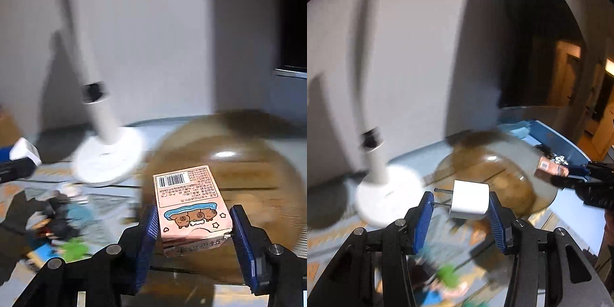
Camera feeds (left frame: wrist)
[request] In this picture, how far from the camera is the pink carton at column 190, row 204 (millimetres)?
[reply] 114
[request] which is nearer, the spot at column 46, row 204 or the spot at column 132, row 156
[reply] spot at column 46, row 204
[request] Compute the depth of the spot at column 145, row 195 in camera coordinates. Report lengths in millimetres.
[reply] 250
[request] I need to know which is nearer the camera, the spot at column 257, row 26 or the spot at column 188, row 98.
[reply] spot at column 257, row 26
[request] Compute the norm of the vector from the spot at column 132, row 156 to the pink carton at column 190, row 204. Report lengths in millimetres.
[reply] 272
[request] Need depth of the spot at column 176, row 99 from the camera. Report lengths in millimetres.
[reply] 404
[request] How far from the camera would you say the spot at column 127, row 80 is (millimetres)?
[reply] 399
